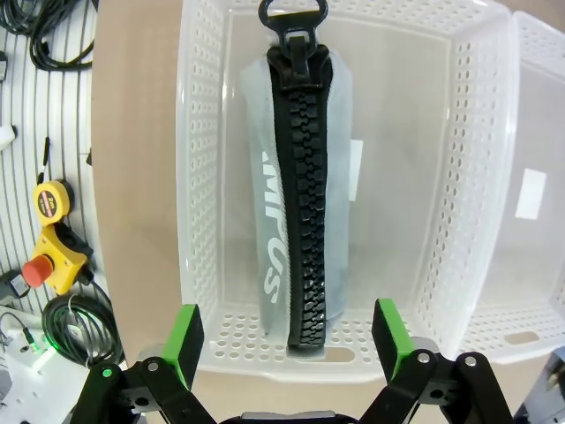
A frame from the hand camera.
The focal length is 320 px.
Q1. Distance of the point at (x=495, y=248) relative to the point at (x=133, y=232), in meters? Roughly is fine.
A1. 0.35 m

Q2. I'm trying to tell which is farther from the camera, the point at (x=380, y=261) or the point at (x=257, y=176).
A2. the point at (x=380, y=261)

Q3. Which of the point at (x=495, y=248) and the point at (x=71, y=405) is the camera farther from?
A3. the point at (x=71, y=405)

